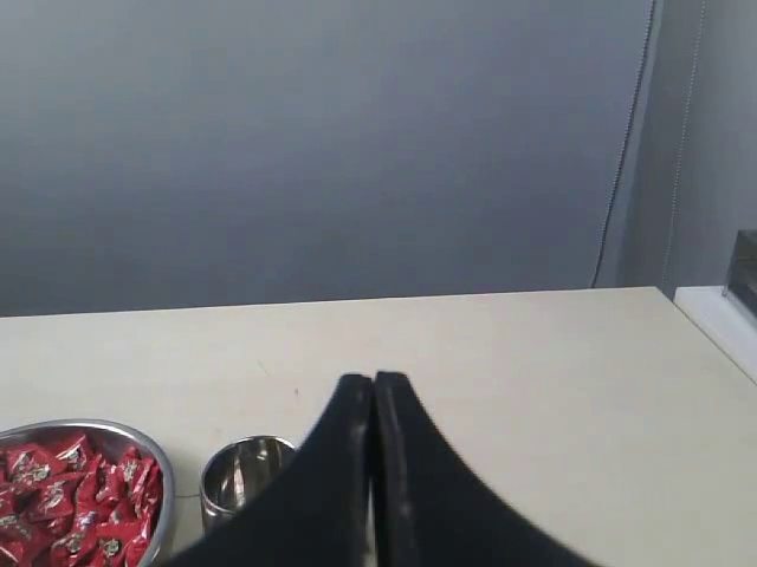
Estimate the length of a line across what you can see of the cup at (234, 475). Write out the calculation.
Actual size ~ 6.5 cm
Opposite edges: (201, 504), (279, 438)
Apparent size = sqrt((279 - 201)**2 + (504 - 438)**2) = 102 px
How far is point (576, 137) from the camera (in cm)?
96.9
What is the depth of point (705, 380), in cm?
56.9
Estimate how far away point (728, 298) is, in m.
0.677
